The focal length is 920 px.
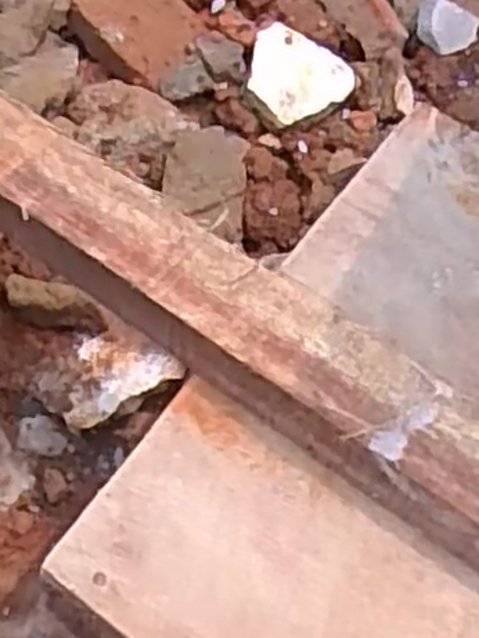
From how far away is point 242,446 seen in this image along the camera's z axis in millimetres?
494

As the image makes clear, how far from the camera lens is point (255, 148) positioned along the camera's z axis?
2.380ft

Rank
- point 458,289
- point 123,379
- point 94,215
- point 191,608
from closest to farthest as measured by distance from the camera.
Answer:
point 191,608
point 94,215
point 458,289
point 123,379

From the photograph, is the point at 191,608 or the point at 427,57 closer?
the point at 191,608

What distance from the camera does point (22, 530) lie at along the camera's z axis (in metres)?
0.64

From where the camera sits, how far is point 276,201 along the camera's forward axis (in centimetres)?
69.9

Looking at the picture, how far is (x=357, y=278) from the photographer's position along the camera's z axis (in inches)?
22.00

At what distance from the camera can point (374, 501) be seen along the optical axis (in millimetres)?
485

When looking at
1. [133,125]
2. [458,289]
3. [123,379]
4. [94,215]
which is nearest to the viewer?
[94,215]

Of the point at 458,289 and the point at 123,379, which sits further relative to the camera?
the point at 123,379

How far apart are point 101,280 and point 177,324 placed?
0.166ft

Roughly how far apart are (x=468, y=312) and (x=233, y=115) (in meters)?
0.28

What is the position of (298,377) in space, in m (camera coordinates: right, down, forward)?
(0.029, 0.028, 0.471)

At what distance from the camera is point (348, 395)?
0.47m

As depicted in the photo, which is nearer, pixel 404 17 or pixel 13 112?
pixel 13 112

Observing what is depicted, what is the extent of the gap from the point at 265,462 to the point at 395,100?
1.265ft

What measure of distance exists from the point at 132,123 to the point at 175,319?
0.30 meters

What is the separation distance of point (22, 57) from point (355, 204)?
34.0 centimetres

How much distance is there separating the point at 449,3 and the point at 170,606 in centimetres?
55.6

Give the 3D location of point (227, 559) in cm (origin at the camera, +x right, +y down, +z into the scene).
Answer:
(-0.7, 11.6, 45.9)

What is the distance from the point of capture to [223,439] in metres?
0.49

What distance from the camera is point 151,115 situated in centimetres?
73.5

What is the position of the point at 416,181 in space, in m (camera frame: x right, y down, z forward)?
(0.114, -0.090, 0.608)
